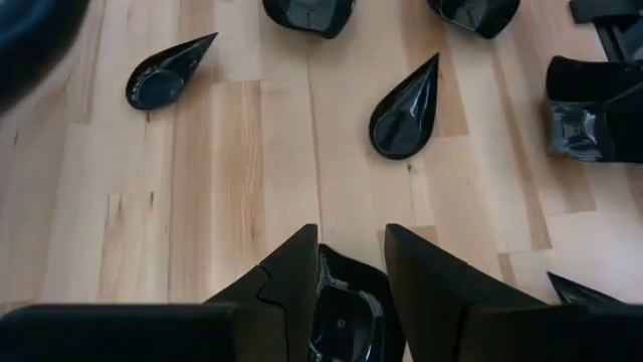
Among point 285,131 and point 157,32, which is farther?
point 157,32

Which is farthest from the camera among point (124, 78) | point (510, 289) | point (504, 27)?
point (124, 78)

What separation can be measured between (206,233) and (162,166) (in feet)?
0.24

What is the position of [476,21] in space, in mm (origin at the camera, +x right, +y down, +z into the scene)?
(134, -143, 283)

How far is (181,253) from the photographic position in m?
0.26

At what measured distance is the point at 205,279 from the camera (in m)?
0.25

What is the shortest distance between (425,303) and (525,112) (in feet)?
0.90

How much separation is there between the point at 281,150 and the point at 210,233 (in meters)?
0.09

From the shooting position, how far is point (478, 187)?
26.4cm

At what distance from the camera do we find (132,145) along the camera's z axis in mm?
282

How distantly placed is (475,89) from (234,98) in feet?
0.71

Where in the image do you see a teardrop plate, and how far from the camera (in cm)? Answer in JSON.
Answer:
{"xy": [404, 101], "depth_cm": 27.2}

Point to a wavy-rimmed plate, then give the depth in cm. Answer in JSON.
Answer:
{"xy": [347, 321], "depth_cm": 22.9}

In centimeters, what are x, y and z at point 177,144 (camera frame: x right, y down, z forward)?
(-12.7, -3.5, 28.2)

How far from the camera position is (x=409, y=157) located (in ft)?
0.87

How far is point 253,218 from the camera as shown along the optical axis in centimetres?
26.2

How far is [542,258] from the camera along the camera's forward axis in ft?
0.81

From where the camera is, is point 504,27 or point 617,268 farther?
point 504,27

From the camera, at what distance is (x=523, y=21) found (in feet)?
1.01
